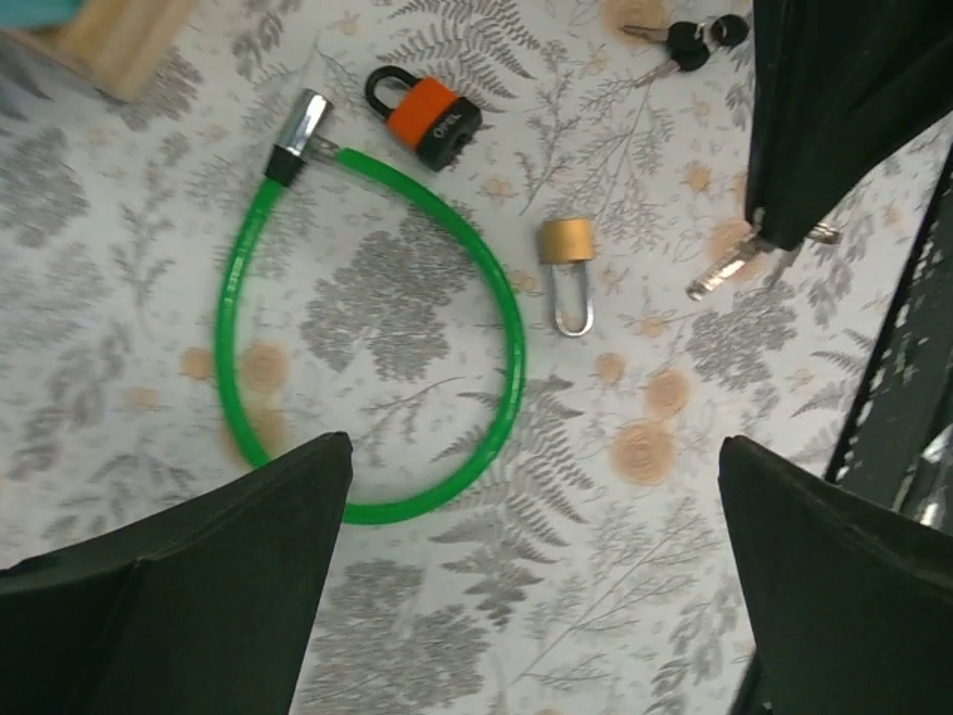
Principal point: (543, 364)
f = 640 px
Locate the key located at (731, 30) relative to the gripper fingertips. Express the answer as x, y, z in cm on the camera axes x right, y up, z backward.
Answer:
(12.8, 24.2, -27.7)
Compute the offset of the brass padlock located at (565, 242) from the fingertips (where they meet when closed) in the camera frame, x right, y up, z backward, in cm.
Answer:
(1.5, 9.4, -24.6)
